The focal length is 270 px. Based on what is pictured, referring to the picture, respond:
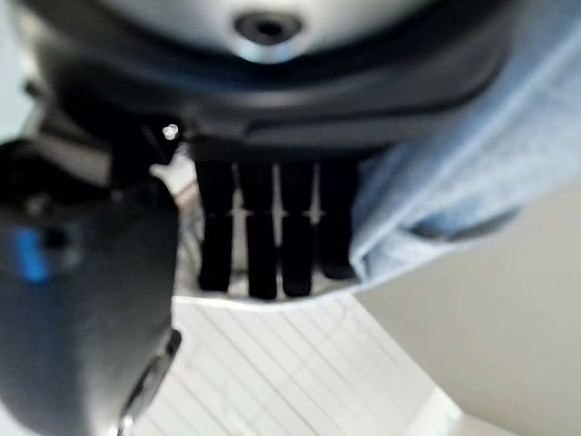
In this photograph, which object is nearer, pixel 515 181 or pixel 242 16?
pixel 242 16

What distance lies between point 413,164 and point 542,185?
0.131 ft

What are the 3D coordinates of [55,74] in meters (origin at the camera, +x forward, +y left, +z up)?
(0.050, 0.043, 0.028)

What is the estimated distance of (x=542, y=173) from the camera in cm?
7.2

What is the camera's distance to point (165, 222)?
2.60 inches

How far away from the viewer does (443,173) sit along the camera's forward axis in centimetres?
6.4

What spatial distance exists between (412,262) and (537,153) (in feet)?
0.141

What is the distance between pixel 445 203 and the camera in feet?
0.247

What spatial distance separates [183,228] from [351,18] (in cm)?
6.7

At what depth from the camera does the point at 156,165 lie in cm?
6.5

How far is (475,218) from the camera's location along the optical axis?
8.1 centimetres

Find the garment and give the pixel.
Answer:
(454, 173)

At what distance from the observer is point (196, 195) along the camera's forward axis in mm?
85

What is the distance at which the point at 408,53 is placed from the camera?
1.89 inches

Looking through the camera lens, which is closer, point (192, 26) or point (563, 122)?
point (192, 26)

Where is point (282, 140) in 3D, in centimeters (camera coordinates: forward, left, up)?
(6.5, 0.2, 2.1)

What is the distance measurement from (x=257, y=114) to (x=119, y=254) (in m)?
0.041

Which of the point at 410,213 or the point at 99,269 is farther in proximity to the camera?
the point at 410,213
